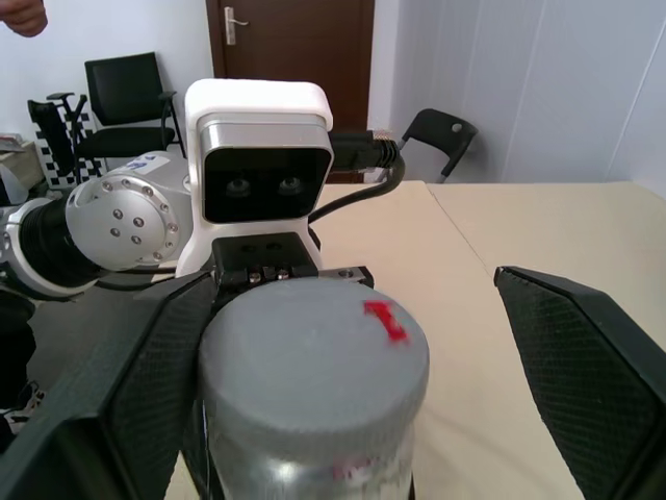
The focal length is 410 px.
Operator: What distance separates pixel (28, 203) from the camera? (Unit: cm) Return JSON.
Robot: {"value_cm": 25.9}
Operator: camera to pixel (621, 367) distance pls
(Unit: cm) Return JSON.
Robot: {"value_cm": 6.1}
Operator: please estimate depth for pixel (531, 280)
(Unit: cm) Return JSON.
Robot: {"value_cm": 8.8}
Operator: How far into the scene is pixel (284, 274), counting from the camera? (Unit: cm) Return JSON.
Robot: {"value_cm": 14.8}
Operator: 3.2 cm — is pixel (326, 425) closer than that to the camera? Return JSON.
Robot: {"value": false}
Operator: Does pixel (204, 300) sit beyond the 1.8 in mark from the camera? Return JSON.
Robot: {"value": true}
